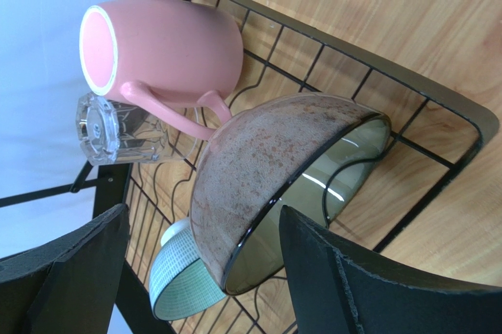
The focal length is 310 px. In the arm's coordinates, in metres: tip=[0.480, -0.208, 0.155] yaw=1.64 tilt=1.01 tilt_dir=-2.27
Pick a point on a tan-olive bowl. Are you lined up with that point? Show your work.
Tan-olive bowl: at (262, 158)
Spot straight below the gripper: (205, 215)
Error right in the picture ≈ 0.024 m
Error up in the picture ≈ 0.030 m
Picture right, in the arm's axes = (cos(yaw), sin(yaw)) = (cos(1.64), sin(1.64)) = (-0.069, 0.998)
Picture up, in the arm's axes = (-sin(yaw), cos(yaw)) = (-0.998, -0.069)
Move = error right × picture right + error up × picture up = 0.024 × (-0.069, 0.998) + 0.030 × (-0.998, -0.069) = (-0.032, 0.022) m
Target = tip + move = (0.480, -0.208) + (-0.032, 0.022) = (0.448, -0.186) m
Length of the move = √((-0.032)² + 0.022²) = 0.039 m
Lined up (within 0.02 m)? 0.039 ≥ 0.02, so no
